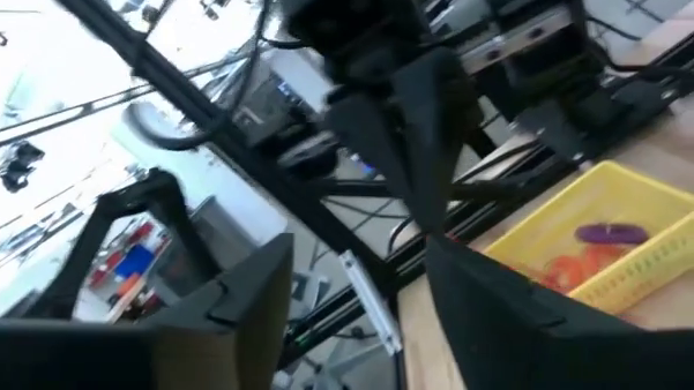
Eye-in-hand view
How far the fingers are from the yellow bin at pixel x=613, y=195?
38.6 centimeters

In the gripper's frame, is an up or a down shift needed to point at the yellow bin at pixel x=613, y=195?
down

